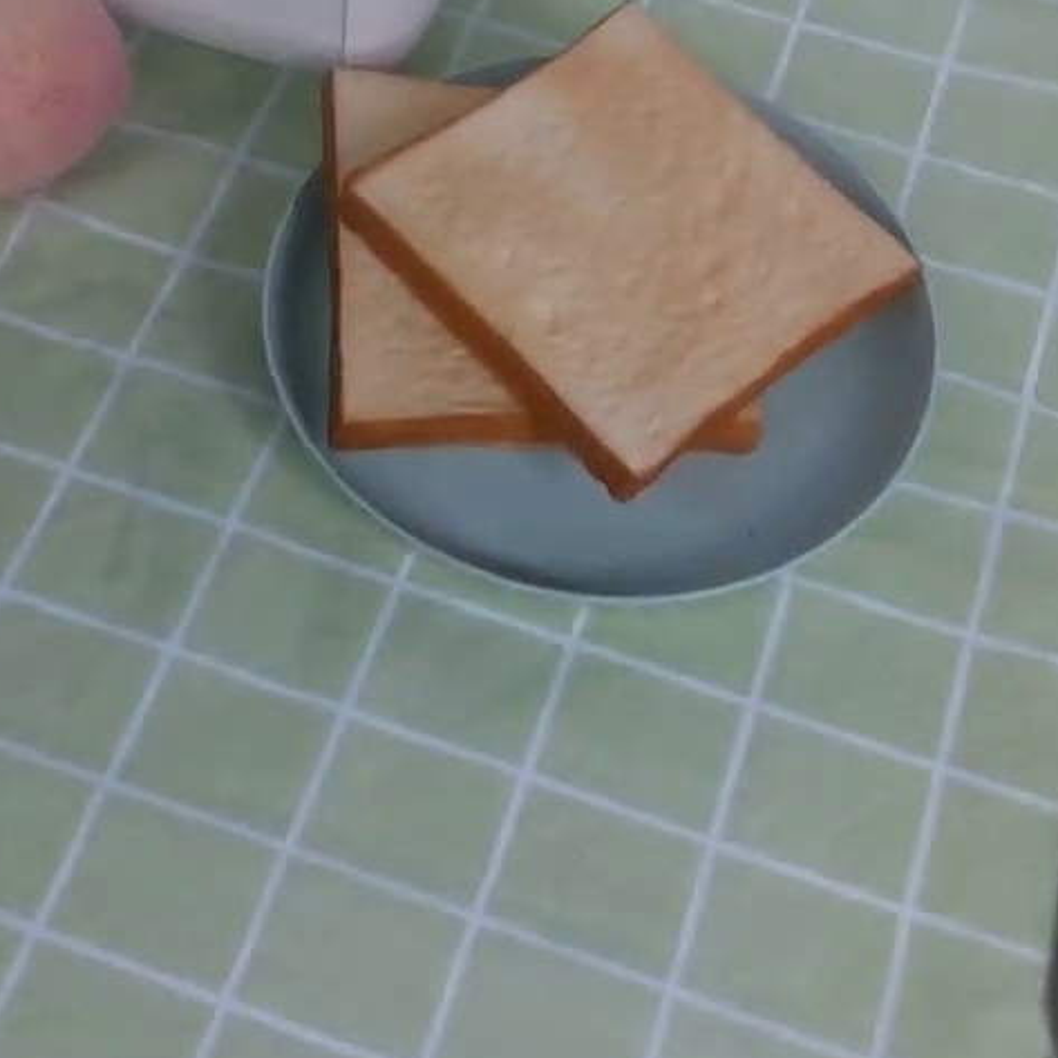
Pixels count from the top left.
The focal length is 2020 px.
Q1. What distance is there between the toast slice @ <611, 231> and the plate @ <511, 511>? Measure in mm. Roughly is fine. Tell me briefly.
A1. approx 81 mm

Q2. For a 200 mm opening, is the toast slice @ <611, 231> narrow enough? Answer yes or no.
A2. yes

